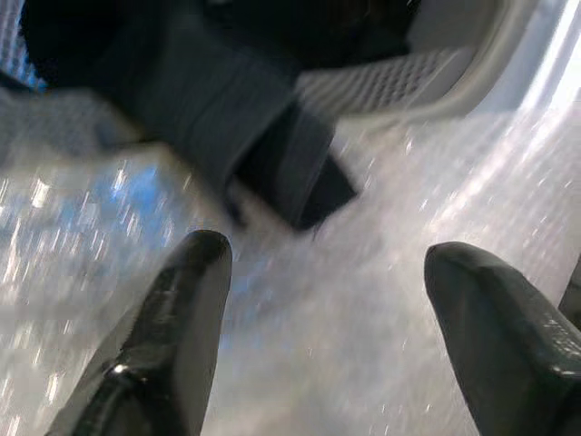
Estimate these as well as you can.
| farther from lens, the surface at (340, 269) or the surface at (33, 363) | the surface at (340, 269) |
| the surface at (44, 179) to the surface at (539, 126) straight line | 22.9 cm |
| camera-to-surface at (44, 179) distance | 10.3 cm |
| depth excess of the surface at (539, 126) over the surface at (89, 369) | 14.3 cm |
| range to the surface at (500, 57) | 20.0 cm |
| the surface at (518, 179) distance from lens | 19.2 cm |
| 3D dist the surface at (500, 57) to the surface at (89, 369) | 23.0 cm |
